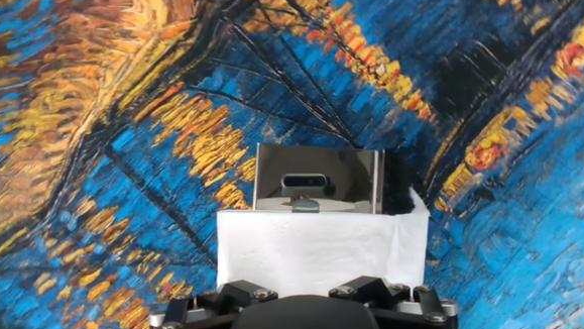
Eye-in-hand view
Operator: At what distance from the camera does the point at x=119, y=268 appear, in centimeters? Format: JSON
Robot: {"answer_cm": 38.5}
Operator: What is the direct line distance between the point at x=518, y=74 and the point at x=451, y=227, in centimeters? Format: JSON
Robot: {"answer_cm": 13.6}
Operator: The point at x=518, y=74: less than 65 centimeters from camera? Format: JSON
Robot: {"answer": true}
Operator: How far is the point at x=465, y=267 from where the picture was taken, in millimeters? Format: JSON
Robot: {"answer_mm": 365}
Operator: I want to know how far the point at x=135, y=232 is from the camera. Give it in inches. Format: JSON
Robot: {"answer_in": 15.1}
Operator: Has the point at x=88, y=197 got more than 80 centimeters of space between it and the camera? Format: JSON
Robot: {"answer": false}
